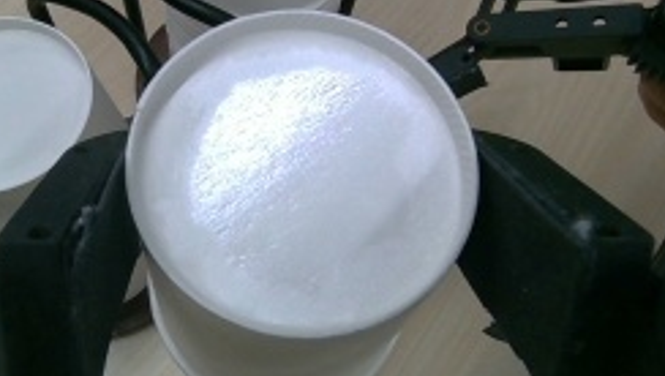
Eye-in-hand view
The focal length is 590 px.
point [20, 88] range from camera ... 147mm
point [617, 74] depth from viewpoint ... 365mm
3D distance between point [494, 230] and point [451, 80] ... 120mm
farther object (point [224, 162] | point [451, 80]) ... Point [451, 80]
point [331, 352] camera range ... 84mm
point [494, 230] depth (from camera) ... 92mm
